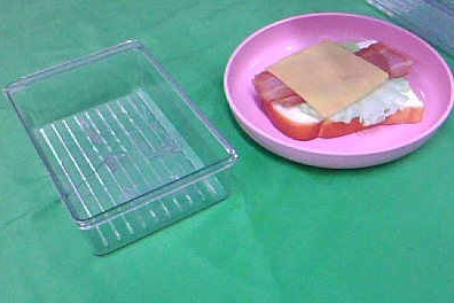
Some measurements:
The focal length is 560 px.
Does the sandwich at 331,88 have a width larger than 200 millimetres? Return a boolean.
False

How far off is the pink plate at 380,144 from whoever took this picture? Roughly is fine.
50 centimetres.

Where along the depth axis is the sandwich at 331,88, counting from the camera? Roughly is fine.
51 centimetres.

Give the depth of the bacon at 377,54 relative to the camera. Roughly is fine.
54 centimetres.

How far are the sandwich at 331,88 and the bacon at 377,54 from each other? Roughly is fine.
7 centimetres.

